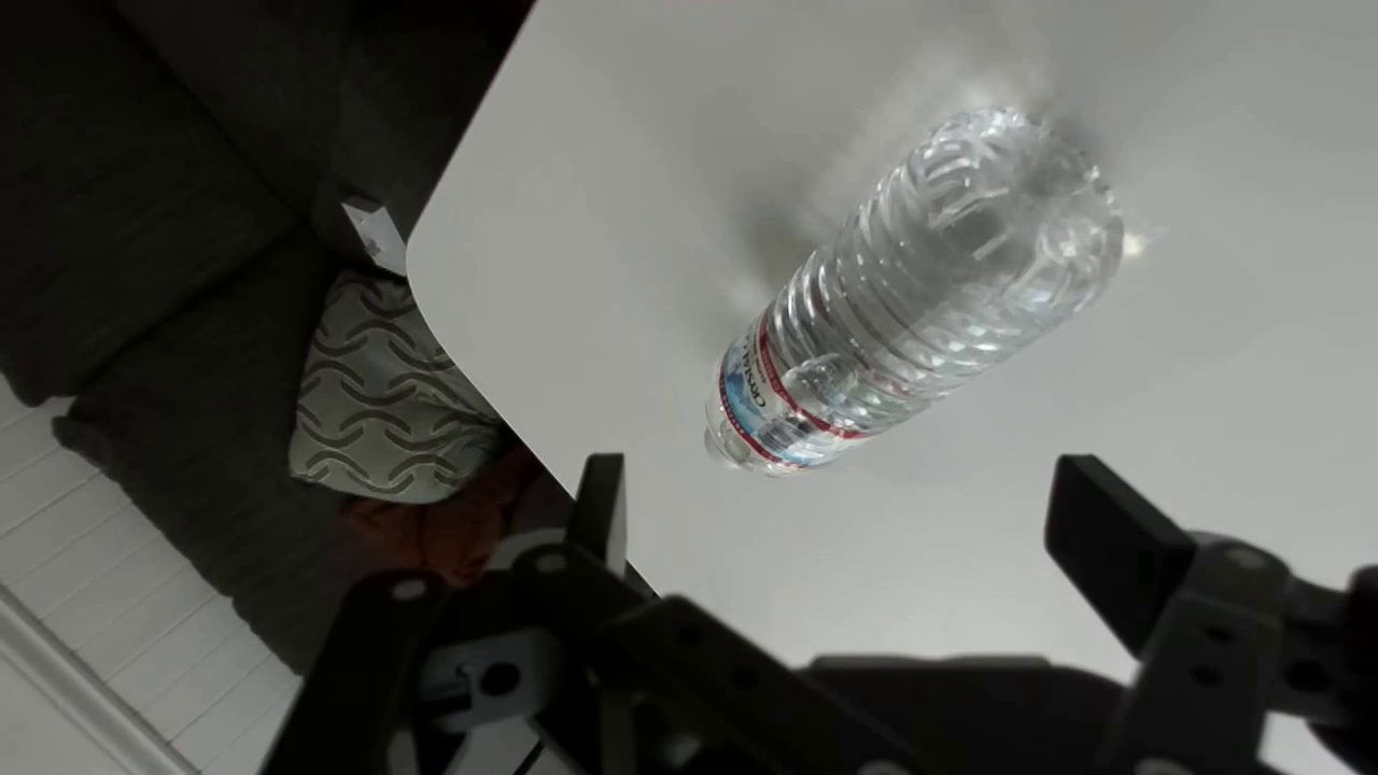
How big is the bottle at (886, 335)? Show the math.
Actual size ≈ 16.1 cm
Opposite edges: (745, 468), (1080, 153)
Size in the image = √((1080 − 745)² + (468 − 153)²) = 460 px
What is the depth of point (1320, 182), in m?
0.20
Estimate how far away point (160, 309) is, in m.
1.33
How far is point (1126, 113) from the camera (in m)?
0.22
